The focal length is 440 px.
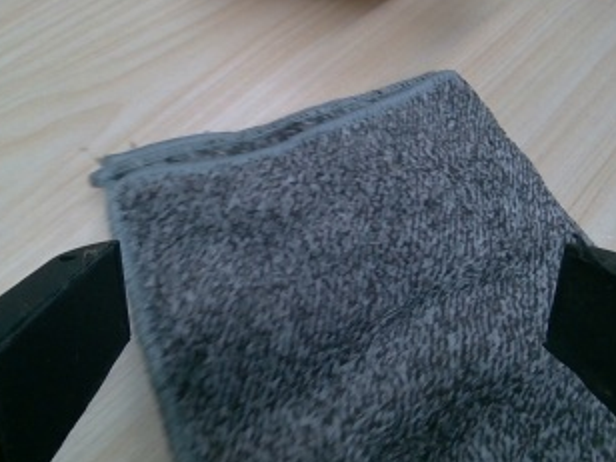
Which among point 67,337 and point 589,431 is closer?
point 67,337

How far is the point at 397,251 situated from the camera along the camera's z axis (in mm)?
146

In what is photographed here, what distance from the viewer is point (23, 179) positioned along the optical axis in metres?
0.16

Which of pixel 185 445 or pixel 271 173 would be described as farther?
pixel 271 173

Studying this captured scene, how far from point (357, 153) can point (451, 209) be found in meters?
0.04

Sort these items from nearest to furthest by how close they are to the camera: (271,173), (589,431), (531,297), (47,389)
1. (47,389)
2. (589,431)
3. (531,297)
4. (271,173)

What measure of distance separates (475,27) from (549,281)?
0.14 meters

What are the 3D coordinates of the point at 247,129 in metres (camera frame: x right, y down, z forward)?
(-0.025, -0.041, 0.176)

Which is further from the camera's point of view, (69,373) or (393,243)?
(393,243)

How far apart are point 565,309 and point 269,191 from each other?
9.7 cm

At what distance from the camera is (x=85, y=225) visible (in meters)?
0.15

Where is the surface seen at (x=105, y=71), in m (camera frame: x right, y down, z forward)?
(-0.089, -0.070, 0.188)

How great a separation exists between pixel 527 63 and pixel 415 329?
0.491ft

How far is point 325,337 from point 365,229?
4.2cm

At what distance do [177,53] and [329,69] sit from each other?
0.227 feet

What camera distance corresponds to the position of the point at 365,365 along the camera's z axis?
0.12 metres

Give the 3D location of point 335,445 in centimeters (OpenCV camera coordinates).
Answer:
(0.6, 5.1, 10.3)

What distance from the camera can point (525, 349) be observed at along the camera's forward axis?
0.12 m

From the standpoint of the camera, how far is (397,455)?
10.4cm

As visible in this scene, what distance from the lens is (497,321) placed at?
0.13 metres

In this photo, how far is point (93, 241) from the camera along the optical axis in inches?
5.81

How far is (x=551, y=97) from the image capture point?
0.633ft

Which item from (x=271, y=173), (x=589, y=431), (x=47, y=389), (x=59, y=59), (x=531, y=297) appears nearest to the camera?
(x=47, y=389)
